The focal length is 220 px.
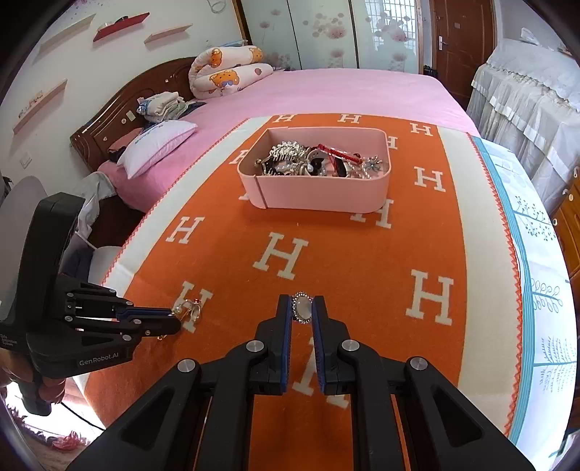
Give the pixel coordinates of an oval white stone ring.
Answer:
(302,309)

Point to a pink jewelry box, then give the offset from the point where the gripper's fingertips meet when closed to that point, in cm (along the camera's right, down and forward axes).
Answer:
(315, 196), offset (1.7, -9.3, 10.3)

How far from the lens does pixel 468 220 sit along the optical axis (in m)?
0.207

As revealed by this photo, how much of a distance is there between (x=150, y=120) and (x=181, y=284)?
165.2 cm

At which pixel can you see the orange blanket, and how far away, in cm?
(326, 253), 21.5 cm

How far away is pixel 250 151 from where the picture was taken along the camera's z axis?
0.891 ft

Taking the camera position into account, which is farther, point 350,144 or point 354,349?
point 350,144

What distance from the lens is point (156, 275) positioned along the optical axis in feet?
0.775

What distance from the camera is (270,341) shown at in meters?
0.083

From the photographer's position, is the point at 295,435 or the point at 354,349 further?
the point at 295,435

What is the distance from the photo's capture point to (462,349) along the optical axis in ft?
0.442

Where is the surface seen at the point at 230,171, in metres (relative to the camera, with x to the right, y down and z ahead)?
(-0.113, -0.128, 0.340)

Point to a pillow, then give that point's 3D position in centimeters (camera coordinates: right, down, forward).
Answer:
(156, 145), at (-62.0, -45.3, 74.6)

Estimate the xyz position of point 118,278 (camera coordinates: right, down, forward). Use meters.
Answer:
(-0.265, 0.042, 0.246)

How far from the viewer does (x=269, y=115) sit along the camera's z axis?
834 millimetres

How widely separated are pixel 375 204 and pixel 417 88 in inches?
50.31

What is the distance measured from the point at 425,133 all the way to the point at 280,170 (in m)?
0.290

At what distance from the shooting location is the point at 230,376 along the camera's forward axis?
6.2 centimetres

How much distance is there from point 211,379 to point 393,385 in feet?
0.211

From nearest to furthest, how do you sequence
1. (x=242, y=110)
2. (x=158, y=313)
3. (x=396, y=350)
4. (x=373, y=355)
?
1. (x=373, y=355)
2. (x=396, y=350)
3. (x=158, y=313)
4. (x=242, y=110)

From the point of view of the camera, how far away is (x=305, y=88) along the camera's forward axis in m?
1.067
